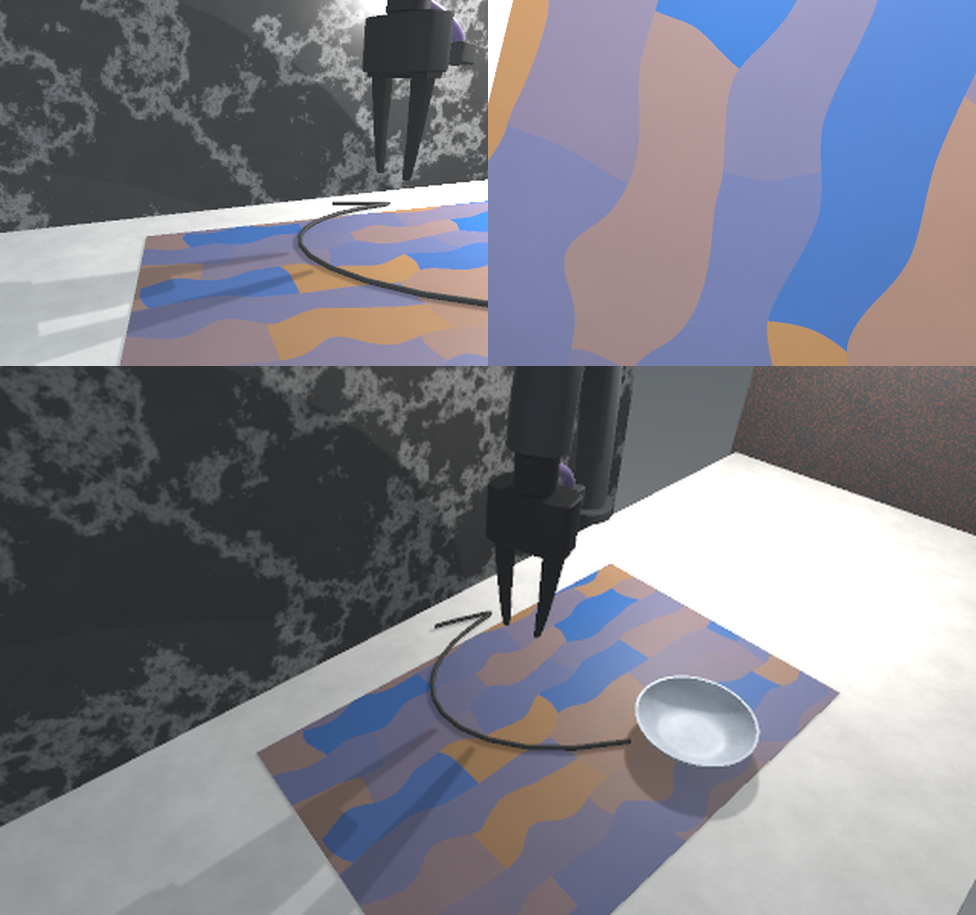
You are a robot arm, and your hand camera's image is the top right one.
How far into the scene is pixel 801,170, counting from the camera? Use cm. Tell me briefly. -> The camera is separated from pixel 801,170 by 21.0 cm.
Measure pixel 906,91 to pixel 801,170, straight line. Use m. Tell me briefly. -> Straight-line distance, pixel 906,91 to pixel 801,170: 0.053 m.
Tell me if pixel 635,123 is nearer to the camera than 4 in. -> Nope
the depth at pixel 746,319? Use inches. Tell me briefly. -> Pixel 746,319 has a depth from the camera of 8.7 in.
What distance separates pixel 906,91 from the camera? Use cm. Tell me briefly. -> In camera coordinates, pixel 906,91 has a depth of 20.8 cm.
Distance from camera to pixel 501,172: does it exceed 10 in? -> Nope
